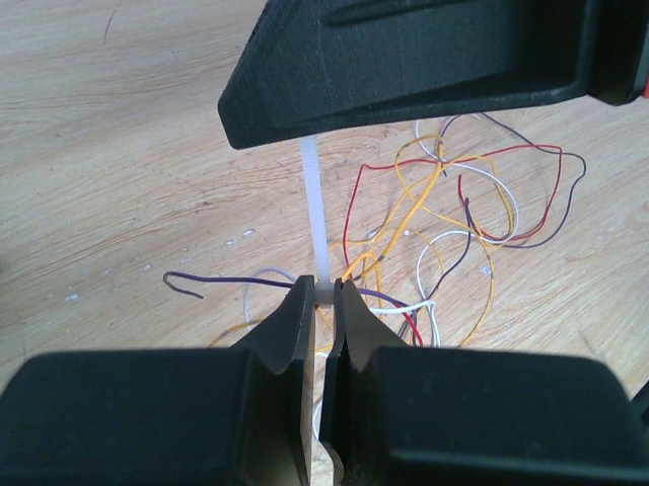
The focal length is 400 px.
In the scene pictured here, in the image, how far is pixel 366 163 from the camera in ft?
1.23

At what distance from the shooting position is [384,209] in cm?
36.2

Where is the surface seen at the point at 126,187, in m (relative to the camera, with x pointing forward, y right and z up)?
(0.307, -0.155, 0.044)

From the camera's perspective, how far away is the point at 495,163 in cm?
41.5

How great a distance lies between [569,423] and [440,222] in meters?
0.35

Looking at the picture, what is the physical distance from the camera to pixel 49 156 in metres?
0.30

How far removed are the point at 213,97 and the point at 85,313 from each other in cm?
20.9

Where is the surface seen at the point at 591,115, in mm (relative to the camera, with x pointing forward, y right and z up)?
(482, 328, 158)

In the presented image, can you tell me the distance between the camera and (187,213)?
31.3cm

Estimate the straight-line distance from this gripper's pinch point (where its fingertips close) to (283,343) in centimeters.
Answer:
6.6

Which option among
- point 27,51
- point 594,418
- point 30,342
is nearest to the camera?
point 594,418

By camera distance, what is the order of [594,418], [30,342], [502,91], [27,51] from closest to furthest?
[594,418] < [502,91] < [30,342] < [27,51]

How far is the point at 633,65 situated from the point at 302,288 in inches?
3.82

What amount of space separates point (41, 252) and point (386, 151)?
297 millimetres

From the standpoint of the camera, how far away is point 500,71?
0.09 meters

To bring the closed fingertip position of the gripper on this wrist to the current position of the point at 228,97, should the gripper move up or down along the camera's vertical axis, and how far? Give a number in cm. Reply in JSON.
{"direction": "up", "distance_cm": 5.3}

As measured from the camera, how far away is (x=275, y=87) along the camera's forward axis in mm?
90

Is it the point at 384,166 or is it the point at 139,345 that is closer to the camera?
the point at 139,345

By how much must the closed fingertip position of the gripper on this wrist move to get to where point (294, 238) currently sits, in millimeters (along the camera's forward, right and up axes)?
(179, -19, 23)

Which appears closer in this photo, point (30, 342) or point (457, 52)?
point (457, 52)

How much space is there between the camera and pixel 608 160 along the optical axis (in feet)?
1.52

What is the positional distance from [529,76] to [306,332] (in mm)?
78

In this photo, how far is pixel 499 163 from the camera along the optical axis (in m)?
0.42

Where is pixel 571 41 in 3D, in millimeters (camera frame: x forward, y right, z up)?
(80, 51, 42)

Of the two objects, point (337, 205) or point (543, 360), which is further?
point (337, 205)

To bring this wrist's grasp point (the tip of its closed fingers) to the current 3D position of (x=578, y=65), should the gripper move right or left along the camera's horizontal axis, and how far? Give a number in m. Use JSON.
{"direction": "right", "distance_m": 0.058}

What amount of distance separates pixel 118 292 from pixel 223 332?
8.0cm
